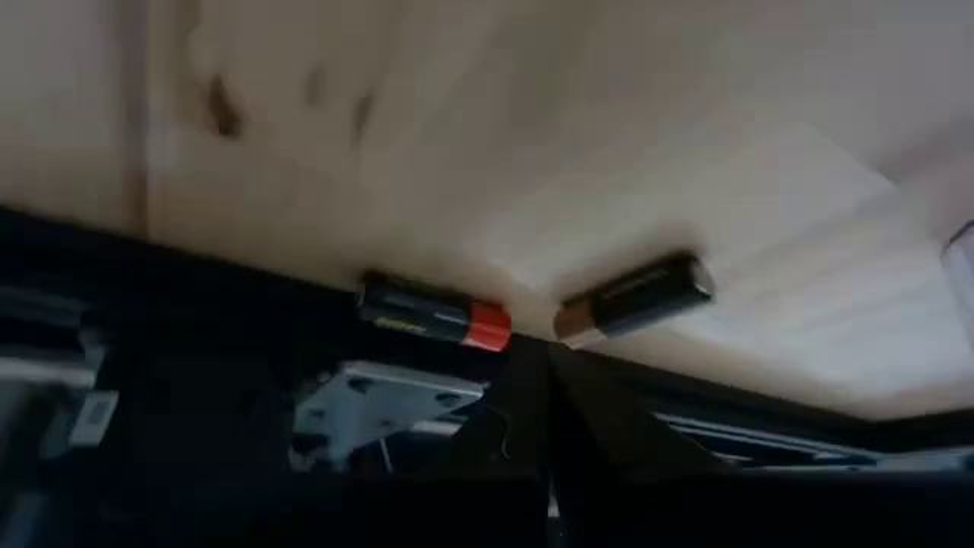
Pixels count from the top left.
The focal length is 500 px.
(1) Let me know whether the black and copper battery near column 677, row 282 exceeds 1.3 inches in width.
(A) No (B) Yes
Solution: A
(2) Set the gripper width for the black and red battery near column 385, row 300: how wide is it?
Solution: 0.6 inches
